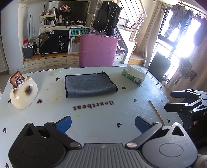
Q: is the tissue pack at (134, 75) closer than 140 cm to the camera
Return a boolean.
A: True
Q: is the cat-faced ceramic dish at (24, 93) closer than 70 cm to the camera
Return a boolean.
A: True
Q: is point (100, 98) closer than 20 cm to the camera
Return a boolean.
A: False
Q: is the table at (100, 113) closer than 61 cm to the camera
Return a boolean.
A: True
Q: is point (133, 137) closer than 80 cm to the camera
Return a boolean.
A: True
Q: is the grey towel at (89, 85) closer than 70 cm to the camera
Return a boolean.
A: True
